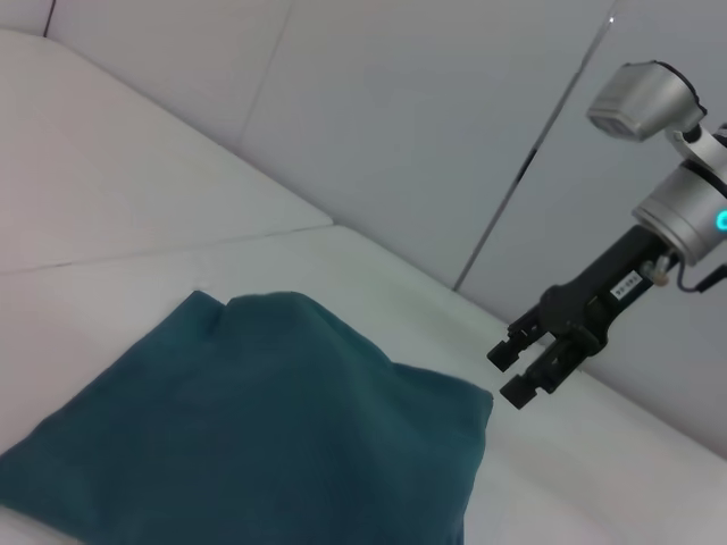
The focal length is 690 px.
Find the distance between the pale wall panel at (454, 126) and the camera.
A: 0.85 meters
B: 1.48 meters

A: 0.85 meters

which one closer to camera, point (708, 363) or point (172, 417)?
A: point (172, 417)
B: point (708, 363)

A: point (172, 417)

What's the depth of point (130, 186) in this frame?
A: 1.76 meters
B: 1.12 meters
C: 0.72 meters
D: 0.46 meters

C: 0.72 meters

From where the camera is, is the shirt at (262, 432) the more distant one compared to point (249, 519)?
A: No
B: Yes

B: Yes

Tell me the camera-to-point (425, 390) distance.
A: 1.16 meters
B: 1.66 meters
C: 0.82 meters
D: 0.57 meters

D: 0.57 meters

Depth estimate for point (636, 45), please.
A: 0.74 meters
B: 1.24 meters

A: 0.74 meters

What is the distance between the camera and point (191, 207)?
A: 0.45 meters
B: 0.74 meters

B: 0.74 meters

